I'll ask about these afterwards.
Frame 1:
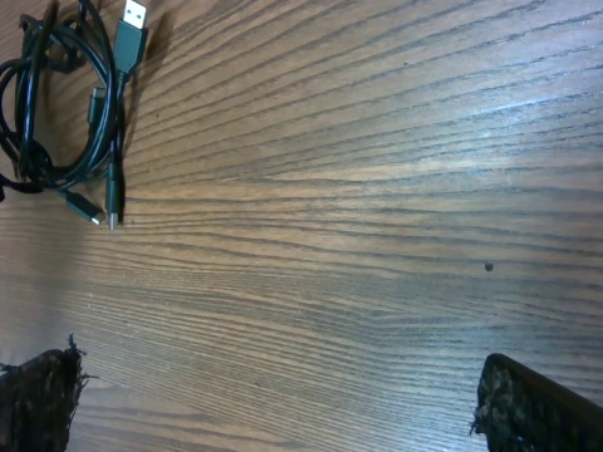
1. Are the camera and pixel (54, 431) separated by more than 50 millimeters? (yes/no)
Yes
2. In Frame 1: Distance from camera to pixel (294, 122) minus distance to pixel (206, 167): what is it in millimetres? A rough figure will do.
Approx. -36 millimeters
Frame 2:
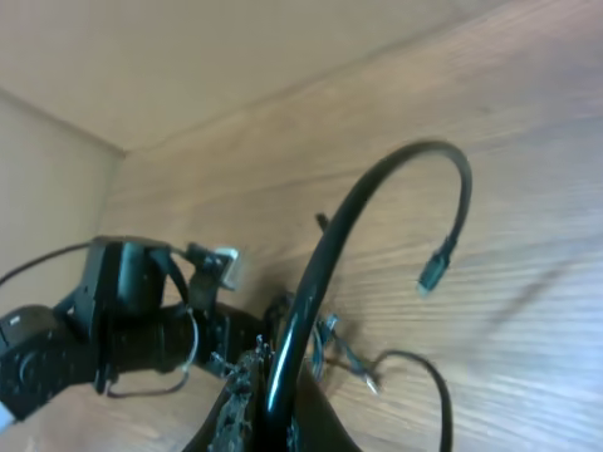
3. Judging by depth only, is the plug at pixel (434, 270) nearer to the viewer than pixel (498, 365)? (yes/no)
No
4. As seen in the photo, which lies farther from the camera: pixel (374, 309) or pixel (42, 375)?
Pixel (374, 309)
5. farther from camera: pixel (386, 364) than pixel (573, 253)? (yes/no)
Yes
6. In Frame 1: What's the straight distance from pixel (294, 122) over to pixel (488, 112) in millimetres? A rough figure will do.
Approx. 92 millimeters
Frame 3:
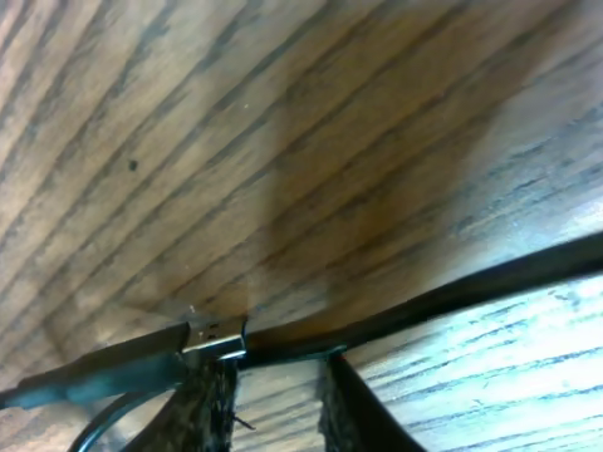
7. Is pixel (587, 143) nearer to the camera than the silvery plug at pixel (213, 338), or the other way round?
Pixel (587, 143)
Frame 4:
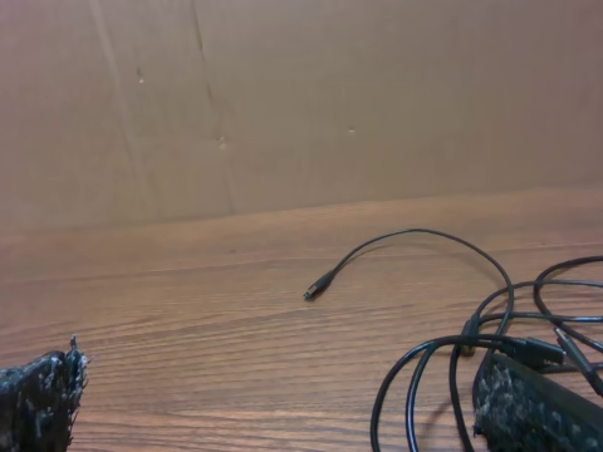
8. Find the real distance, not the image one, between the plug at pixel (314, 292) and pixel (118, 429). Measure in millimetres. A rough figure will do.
Approx. 215 millimeters
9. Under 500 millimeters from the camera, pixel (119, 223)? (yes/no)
No
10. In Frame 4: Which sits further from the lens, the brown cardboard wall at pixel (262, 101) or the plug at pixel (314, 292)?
The brown cardboard wall
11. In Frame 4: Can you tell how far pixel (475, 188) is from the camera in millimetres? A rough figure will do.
Approx. 608 millimeters
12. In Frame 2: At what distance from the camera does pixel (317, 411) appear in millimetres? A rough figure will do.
Approx. 66 millimeters
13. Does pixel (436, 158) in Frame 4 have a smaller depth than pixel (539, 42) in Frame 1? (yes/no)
No
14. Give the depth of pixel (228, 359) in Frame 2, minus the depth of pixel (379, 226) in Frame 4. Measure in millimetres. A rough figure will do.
-147 millimeters
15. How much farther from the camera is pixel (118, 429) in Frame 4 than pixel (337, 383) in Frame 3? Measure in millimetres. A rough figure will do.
227 millimeters
